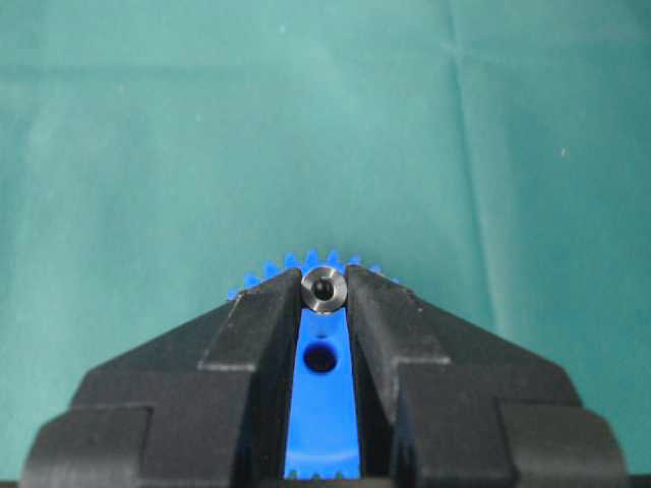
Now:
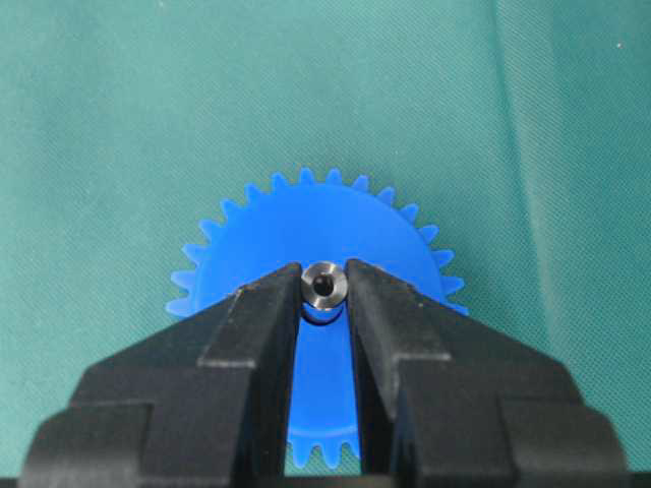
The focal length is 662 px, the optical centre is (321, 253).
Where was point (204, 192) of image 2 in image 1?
[230, 268]
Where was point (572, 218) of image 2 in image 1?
[525, 291]
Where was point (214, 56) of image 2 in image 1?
[239, 159]
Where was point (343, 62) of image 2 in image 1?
[342, 165]
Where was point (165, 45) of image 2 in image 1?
[200, 150]
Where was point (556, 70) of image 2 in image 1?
[513, 172]
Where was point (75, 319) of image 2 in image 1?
hidden
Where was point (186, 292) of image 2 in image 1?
hidden
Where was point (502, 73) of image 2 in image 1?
[470, 174]
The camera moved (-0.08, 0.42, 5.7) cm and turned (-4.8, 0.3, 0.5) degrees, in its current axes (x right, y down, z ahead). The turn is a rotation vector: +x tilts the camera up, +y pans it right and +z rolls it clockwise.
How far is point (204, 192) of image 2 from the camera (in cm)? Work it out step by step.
Match in image 1: (230, 268)
Lens distortion: small
With the camera's turn undone = (230, 268) rotated by (4.8, -0.3, -0.5) degrees = (226, 213)
Shift in x = 226 - 204 = 22 px
Pixels from centre = 226 - 321 = -95 px
Depth = (focal length · move right - pixels from centre · move ahead) / shift = (662 · (-0.08) - (-95) · 5.7) / 22 = (-52.96 - (-541.5)) / 22 = 488.54 / 22 = 22.2 cm
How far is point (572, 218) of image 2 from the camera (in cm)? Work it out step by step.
Match in image 1: (525, 291)
Lens distortion: small
With the camera's turn undone = (525, 291) rotated by (4.8, -0.3, -0.5) degrees = (521, 234)
Shift in x = 521 - 572 = -51 px
Pixels from centre = 521 - 321 = 200 px
Depth = (focal length · move right - pixels from centre · move ahead) / shift = (662 · (-0.08) - 200 · 5.7) / (-51) = (-52.96 - 1140) / (-51) = -1192.96 / (-51) = 23.4 cm
